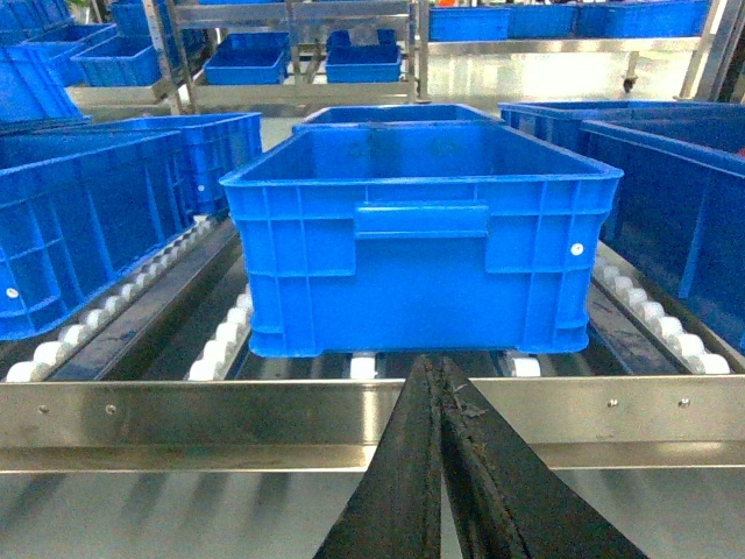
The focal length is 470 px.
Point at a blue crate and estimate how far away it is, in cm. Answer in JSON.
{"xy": [353, 224], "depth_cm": 37.1}
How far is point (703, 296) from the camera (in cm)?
48.4
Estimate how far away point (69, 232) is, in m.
0.524
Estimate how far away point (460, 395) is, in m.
0.084
